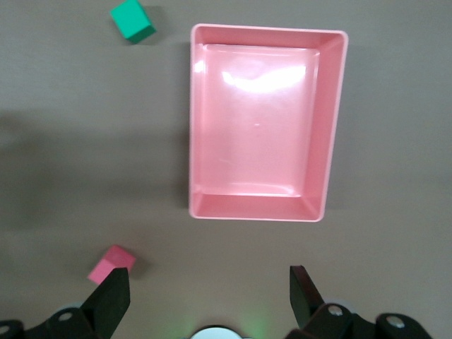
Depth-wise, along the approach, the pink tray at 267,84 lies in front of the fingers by 15.2 in.
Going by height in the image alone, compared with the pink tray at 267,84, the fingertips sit lower.
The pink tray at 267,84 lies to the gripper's right.
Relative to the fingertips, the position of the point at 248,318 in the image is lower.
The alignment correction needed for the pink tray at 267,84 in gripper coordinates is 3.6 in to the right and 7.2 in up.
